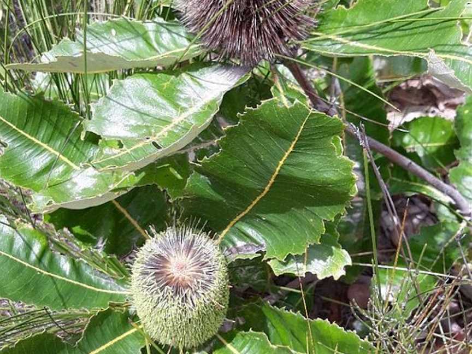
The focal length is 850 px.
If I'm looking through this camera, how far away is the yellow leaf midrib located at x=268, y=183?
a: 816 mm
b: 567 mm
b
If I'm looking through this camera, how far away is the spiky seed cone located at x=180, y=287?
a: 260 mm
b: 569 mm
b
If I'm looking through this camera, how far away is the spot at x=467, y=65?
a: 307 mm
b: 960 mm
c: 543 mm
c
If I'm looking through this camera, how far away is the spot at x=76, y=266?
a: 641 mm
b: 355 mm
a
